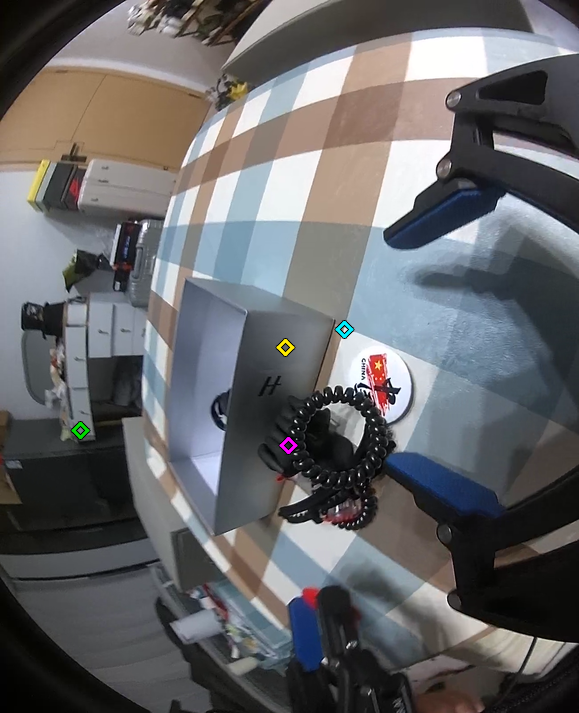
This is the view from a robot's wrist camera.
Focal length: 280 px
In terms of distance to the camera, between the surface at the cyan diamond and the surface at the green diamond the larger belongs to the surface at the green diamond.
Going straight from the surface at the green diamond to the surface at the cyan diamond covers 202 cm.
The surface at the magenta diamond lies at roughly 13 cm from the camera.
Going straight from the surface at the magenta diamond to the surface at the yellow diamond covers 5 cm.
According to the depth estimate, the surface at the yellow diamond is 15 cm from the camera.
